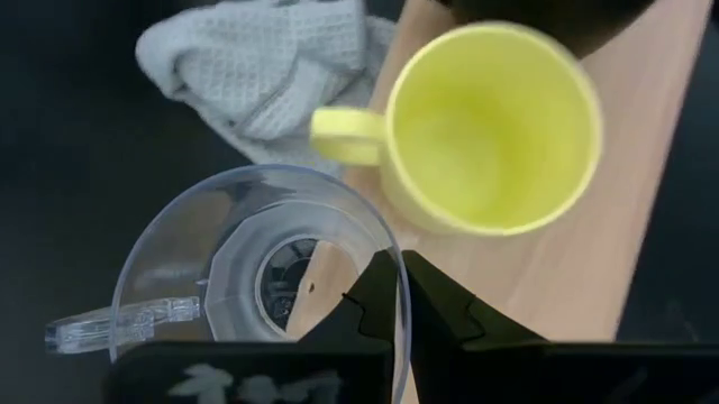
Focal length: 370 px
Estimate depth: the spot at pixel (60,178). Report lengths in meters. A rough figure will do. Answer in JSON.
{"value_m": 0.27}
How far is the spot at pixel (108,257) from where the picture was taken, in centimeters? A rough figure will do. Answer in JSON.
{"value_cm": 27}
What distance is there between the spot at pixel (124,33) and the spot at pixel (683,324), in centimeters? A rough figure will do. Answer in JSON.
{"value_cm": 48}
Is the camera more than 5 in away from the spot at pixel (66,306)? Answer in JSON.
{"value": true}
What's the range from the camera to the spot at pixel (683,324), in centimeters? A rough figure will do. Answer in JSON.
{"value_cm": 27}
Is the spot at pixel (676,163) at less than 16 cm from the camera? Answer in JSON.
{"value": false}
